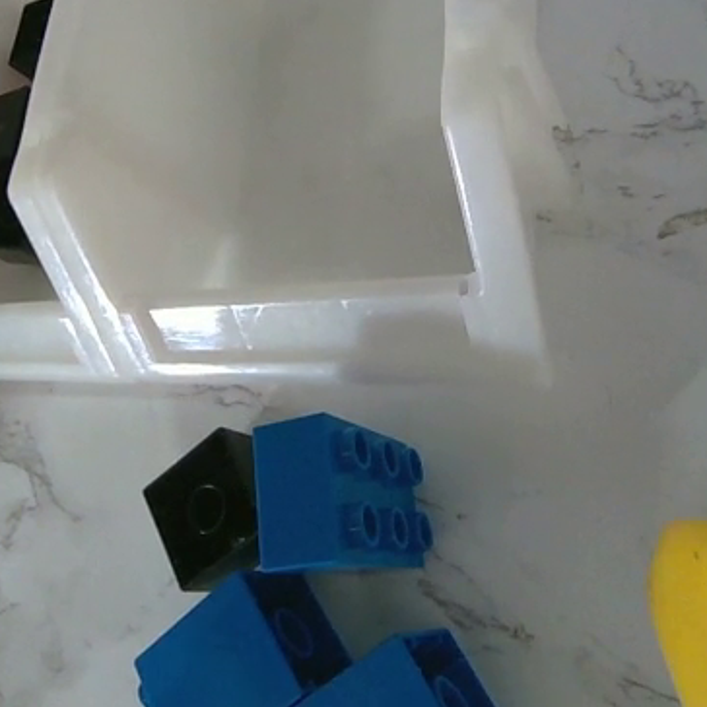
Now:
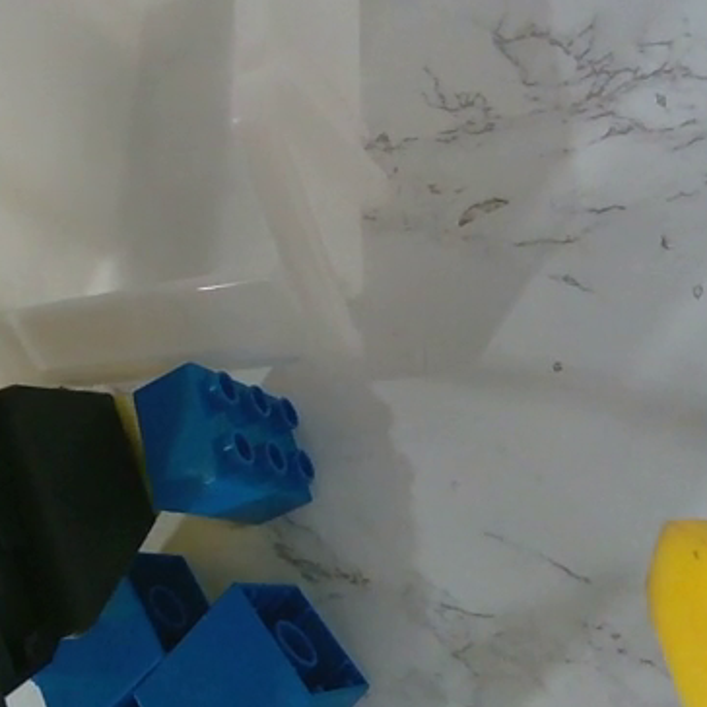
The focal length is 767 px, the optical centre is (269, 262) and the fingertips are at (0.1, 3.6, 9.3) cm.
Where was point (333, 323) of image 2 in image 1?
[527, 349]
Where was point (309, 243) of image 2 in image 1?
[516, 261]
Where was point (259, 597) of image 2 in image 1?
[418, 648]
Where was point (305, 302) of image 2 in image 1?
[500, 325]
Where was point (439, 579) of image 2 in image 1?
[625, 650]
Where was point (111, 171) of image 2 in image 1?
[236, 144]
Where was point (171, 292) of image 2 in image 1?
[330, 299]
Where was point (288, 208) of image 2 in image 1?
[498, 219]
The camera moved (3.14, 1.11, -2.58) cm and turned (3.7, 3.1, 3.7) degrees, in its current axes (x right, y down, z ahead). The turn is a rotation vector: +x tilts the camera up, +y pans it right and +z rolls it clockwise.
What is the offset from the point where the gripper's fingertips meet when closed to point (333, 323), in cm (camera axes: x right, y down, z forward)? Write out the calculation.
Same point in image 1: (527, 349)
Lens distortion: small
Without the rotation = (527, 349) rotated by (-3.7, -3.1, -3.7) degrees = (490, 382)
Parallax in x = 490 − 333 = 157 px
Pixels from centre = 490 − 269 = 221 px
Depth = (focal length × move right − pixels from centre × move ahead) / parallax = (767 × 3.14 − 221 × (-2.58)) / 157 = (2408.38 − (-570.18)) / 157 = 2978.56 / 157 = 19.0 cm
Right of the camera = (x − centre x) × depth / focal length = (333 − 269) × 19.0 / 767 = 1.6 cm
Down from the camera = (y − centre y) × depth / focal length = (323 − 262) × 19.0 / 767 = 1.5 cm
Offset = (right, down, depth) − fingertips = (1.6, 1.5, 19.0) − (0.1, 3.6, 9.3) = (1.5, -2.1, 9.7) cm
Would the fingertips close on that exact spot? no
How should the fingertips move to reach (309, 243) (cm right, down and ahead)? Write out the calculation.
Same point in image 1: (516, 261)
Lens distortion: small
Without the rotation = (516, 261) rotated by (-3.7, -3.1, -3.7) degrees = (472, 296)
Parallax in x = 472 − 309 = 163 px
Pixels from centre = 472 − 269 = 203 px
Depth = (focal length × move right − pixels from centre × move ahead) / parallax = (767 × 3.14 − 203 × (-2.58)) / 163 = (2408.38 − (-523.74)) / 163 = 2932.12 / 163 = 18.0 cm
Right of the camera = (x − centre x) × depth / focal length = (309 − 269) × 18.0 / 767 = 0.9 cm
Down from the camera = (y − centre y) × depth / focal length = (243 − 262) × 18.0 / 767 = -0.4 cm
Offset = (right, down, depth) − fingertips = (0.9, -0.4, 18.0) − (0.1, 3.6, 9.3) = (0.8, -4.0, 8.7) cm
Would the fingertips close on that exact spot? no
